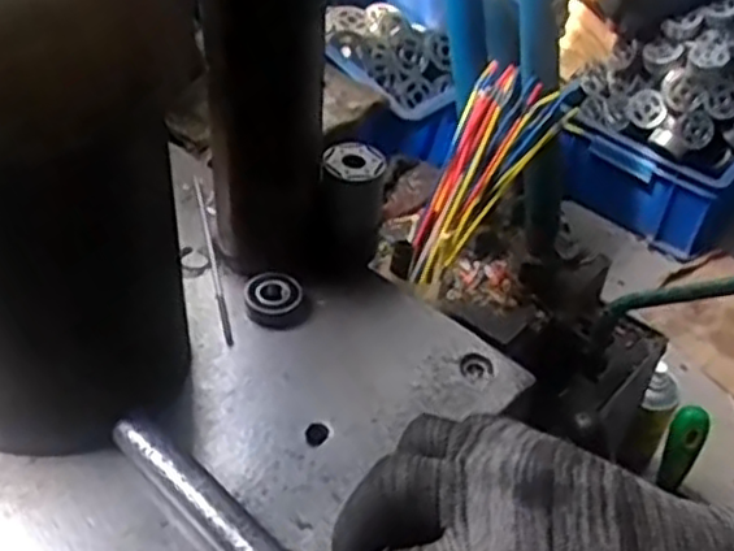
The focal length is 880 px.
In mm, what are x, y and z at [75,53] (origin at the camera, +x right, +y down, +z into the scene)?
(-98, -75, 300)

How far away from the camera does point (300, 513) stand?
0.426 meters

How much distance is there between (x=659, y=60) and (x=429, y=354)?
0.877m

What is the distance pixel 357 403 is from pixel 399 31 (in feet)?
2.423

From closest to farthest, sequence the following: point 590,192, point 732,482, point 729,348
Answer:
point 732,482 → point 729,348 → point 590,192

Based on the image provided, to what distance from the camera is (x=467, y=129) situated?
613 millimetres

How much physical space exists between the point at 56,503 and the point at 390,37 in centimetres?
80.4

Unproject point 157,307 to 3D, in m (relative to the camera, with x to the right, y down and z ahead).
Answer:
(-0.104, 0.016, 0.440)

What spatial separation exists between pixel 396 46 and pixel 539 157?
52.7 cm

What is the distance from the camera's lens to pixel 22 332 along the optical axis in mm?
391

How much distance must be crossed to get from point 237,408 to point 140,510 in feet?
0.248

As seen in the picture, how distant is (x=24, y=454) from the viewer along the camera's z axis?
17.45 inches

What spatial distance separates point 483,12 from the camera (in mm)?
610

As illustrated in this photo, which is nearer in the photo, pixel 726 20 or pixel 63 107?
pixel 63 107

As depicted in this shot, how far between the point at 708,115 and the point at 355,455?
3.122 ft

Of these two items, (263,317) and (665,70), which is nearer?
(263,317)

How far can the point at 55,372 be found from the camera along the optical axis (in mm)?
409

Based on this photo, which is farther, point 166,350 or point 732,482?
point 732,482

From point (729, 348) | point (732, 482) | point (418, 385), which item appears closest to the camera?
point (418, 385)

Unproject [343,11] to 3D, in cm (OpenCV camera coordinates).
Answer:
(-3.1, -35.1, 116.7)

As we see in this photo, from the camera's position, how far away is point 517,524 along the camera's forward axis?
0.281 meters

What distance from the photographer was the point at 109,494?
430mm

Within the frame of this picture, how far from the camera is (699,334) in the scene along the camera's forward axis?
1.153 metres
